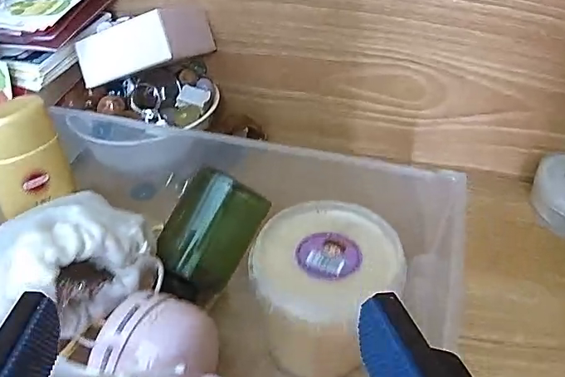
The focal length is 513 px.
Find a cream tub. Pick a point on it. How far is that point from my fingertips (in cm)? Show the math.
Where the fingertips would meet: pixel (211, 314), depth: about 12.9 cm
Cream tub: pixel (327, 286), depth: about 20.2 cm
Ahead = object depth - fingertip depth = 20.2 - 12.9 = 7.3 cm
Right of the fingertips: about 4.8 cm
Down from the fingertips: about 1.0 cm
Straight-line distance = sqrt(ahead^2 + right^2 + down^2) = sqrt(7.3^2 + 4.8^2 + 1.0^2) = 8.8 cm
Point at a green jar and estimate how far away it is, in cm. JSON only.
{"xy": [215, 228], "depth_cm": 23.9}
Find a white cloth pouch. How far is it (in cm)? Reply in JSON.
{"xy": [57, 245], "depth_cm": 19.7}
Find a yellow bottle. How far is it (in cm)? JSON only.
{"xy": [24, 162], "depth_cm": 26.7}
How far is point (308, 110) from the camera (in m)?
0.38
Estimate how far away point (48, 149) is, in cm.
27.3
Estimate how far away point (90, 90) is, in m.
0.36
